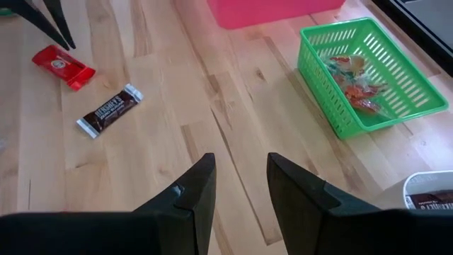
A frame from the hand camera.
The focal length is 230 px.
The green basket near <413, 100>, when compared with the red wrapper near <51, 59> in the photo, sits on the right.
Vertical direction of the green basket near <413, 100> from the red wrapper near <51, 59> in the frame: down
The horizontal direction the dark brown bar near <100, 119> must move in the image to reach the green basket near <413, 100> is right.
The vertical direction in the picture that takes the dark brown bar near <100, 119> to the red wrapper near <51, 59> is up.
